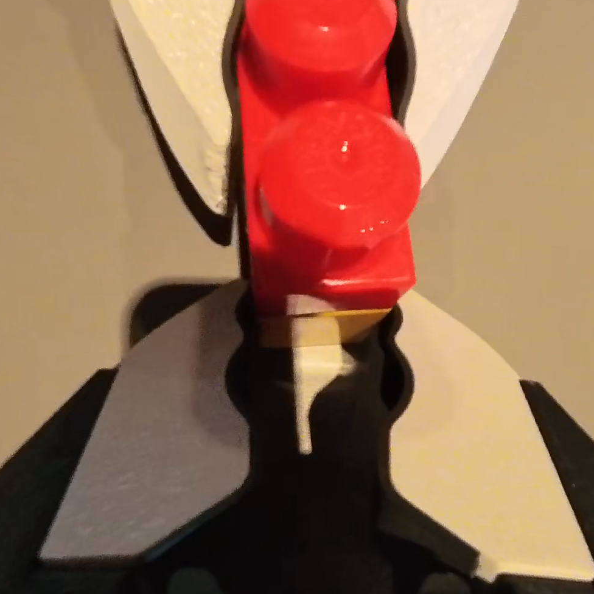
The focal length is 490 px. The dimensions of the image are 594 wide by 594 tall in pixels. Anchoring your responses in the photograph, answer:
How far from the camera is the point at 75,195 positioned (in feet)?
0.513

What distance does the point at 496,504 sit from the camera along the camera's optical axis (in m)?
0.066

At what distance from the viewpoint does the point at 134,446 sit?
0.250 feet

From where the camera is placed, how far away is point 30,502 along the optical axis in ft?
0.223

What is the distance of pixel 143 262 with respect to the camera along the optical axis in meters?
0.152

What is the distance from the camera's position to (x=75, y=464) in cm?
7.3

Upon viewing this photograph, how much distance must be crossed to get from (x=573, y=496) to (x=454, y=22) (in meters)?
0.088

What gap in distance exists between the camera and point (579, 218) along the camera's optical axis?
6.44 inches

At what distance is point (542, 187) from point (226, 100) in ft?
0.391

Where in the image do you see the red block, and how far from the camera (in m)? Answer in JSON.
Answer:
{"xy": [321, 87], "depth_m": 0.090}

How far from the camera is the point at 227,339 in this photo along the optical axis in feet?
0.330

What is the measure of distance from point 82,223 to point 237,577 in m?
0.112

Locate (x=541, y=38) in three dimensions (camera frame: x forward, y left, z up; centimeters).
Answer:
(18.2, -9.1, 9.5)

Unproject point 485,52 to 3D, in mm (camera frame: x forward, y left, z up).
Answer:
(101, -39, 50)

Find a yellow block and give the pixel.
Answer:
[359, 321]
